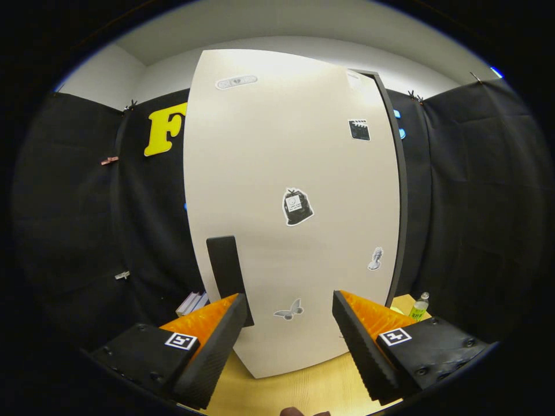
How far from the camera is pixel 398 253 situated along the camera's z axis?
1.069ft

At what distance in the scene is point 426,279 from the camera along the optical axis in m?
0.853

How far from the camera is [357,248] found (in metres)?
0.319

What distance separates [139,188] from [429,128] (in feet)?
5.797

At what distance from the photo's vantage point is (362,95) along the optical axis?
0.964ft

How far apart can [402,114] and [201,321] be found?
52.56 inches

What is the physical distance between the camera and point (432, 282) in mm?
806

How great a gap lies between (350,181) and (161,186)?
2.824ft

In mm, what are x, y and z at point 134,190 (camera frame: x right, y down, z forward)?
(-755, -112, 788)

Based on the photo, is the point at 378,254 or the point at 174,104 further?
the point at 174,104

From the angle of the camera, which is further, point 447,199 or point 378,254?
point 447,199

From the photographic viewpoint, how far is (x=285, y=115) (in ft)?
0.939

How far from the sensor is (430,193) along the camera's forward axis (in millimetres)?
884

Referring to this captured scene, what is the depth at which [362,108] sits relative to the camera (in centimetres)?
29.6

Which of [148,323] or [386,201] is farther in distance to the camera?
[148,323]

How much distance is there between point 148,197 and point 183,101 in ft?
2.039

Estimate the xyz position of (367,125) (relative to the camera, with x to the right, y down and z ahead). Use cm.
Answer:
(16.7, -18.2, 29.9)
